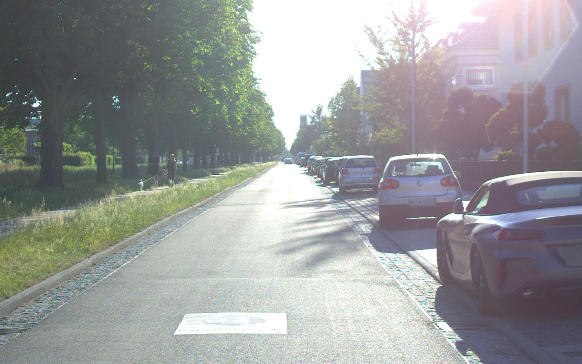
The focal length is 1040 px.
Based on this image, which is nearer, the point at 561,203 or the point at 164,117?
the point at 561,203

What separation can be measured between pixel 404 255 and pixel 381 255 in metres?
0.37

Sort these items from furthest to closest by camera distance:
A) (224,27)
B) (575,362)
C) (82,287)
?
1. (224,27)
2. (82,287)
3. (575,362)

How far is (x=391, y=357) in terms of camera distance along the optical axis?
8.09 metres

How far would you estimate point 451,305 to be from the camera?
11.1 meters

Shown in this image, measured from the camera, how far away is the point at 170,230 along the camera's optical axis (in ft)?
73.0

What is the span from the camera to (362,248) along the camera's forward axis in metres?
17.4

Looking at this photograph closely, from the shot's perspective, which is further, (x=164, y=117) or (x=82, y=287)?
(x=164, y=117)

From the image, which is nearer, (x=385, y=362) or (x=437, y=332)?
(x=385, y=362)

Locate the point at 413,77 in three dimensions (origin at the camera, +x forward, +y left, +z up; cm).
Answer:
(5828, -701, 563)

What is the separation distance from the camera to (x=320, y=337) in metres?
8.94

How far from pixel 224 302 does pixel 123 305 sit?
107 cm

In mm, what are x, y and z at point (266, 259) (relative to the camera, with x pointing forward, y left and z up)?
(15528, 336, -1198)

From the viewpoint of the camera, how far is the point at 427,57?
2273 inches

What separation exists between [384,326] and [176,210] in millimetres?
17817

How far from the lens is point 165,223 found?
2346cm

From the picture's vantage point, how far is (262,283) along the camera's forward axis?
12.6 metres

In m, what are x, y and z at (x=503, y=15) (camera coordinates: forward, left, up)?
(46.39, -9.57, 7.24)

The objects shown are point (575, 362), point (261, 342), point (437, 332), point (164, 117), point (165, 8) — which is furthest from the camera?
point (164, 117)

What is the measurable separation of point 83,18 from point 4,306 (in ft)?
85.7

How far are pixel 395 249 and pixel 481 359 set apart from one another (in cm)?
932

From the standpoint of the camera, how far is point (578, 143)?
31305 millimetres

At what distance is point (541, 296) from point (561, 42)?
93.4 feet
